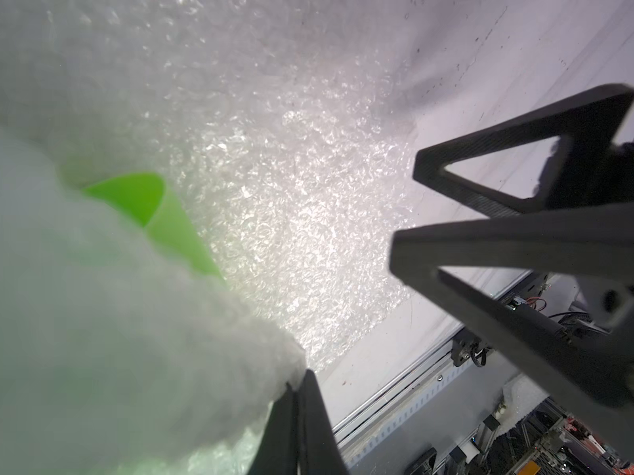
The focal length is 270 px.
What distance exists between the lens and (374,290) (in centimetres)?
23.1

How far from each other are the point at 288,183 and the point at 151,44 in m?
0.079

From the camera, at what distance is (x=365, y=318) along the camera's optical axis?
0.243 meters

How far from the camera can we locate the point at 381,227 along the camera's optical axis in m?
0.201

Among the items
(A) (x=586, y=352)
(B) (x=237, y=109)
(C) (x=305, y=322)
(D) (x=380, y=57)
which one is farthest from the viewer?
(C) (x=305, y=322)

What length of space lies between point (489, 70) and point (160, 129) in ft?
0.687

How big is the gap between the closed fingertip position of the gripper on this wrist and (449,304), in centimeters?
5.9

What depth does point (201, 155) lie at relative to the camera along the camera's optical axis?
0.388 feet

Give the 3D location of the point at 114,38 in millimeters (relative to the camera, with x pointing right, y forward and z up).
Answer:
(-71, 88, 65)

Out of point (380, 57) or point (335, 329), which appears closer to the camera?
point (380, 57)

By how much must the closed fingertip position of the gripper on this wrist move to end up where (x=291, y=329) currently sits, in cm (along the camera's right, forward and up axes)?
(-1.5, 10.5, -1.6)

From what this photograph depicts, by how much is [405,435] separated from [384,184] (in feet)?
1.462

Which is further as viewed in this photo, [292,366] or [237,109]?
[237,109]

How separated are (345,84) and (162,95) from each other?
0.087 metres

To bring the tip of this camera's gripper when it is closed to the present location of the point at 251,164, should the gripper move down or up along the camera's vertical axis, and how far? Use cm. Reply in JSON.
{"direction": "up", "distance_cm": 8.3}

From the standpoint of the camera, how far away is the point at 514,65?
197 millimetres

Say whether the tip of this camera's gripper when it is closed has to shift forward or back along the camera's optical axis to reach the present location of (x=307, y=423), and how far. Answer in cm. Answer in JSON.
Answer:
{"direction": "back", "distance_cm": 2.6}

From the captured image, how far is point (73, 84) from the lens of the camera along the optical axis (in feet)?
0.289

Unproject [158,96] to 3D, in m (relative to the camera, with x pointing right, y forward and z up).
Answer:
(-0.063, 0.101, 0.052)

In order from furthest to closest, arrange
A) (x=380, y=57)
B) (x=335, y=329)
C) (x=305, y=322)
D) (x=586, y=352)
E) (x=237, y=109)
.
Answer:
(x=335, y=329)
(x=305, y=322)
(x=380, y=57)
(x=237, y=109)
(x=586, y=352)

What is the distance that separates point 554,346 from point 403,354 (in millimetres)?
250

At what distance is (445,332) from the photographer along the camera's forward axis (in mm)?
349

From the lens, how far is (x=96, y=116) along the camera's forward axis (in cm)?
9.5

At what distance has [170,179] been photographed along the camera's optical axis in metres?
0.116

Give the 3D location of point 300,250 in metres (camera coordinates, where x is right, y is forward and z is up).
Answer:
(-0.011, 0.171, -0.008)

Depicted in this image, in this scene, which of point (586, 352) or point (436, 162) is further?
point (436, 162)

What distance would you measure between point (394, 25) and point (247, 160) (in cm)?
10.1
